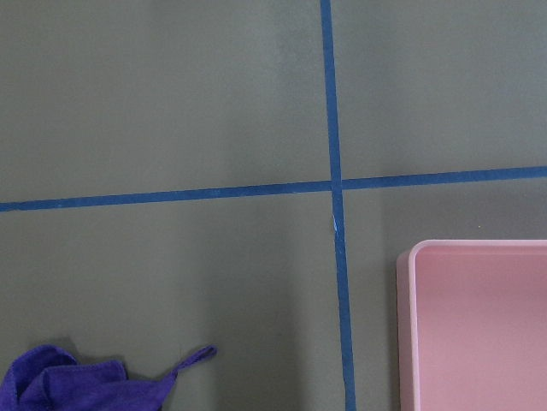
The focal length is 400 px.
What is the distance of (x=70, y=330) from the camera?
0.407 m

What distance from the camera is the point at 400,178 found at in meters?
0.378

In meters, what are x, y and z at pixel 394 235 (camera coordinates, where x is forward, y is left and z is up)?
(0.374, -0.113, -0.029)

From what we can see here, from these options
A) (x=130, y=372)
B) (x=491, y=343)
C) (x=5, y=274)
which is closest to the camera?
(x=491, y=343)

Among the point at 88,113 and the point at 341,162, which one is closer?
the point at 341,162

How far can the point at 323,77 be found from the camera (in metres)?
0.397

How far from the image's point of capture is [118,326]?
40.1 centimetres

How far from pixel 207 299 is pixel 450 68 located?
32.7cm

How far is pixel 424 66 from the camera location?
385mm

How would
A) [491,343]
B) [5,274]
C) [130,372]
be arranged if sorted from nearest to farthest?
[491,343] → [130,372] → [5,274]

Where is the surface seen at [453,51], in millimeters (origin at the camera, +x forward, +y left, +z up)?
(383, -174, 148)

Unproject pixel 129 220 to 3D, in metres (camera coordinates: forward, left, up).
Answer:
(0.409, 0.150, -0.017)

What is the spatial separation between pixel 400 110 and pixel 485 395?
0.880ft

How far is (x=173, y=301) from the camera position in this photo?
396mm

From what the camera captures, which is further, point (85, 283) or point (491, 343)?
point (85, 283)

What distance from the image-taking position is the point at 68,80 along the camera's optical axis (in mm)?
433

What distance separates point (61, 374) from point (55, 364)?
0.066ft

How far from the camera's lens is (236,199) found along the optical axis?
0.397m

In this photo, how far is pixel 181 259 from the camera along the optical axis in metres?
0.398

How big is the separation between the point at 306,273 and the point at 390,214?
0.098 metres

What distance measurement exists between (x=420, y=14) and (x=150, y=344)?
1.387 feet

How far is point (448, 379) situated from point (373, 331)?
75 mm
